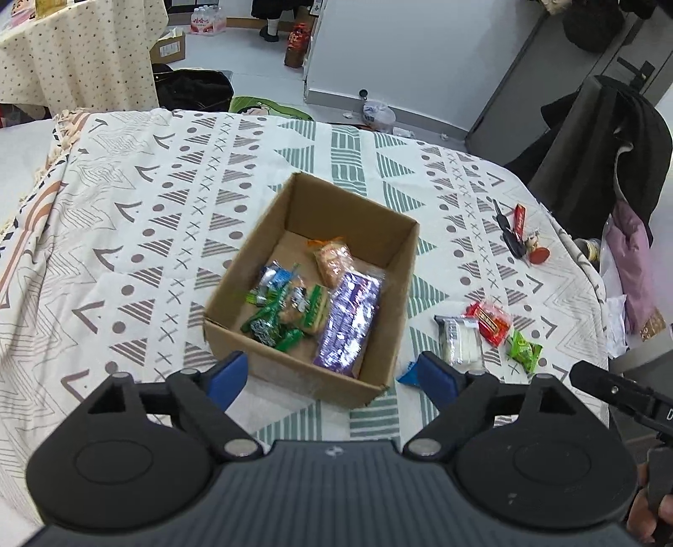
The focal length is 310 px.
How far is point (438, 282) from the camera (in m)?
0.429
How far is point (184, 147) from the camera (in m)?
0.463
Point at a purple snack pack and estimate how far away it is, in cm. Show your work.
Location: (349, 321)
Opposite edges: (328, 316), (369, 329)
Size in the image = √((369 - 328)² + (329 - 316)²) = 43 px
Actual size ≈ 4.5 cm
Depth = focal length × actual size / size in the image = 310 × 4.5 / 43 = 32.4 cm
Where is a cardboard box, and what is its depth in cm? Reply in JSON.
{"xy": [303, 373], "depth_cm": 23.8}
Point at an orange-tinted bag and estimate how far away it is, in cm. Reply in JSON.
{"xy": [332, 261], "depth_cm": 36.0}
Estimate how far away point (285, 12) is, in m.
1.621
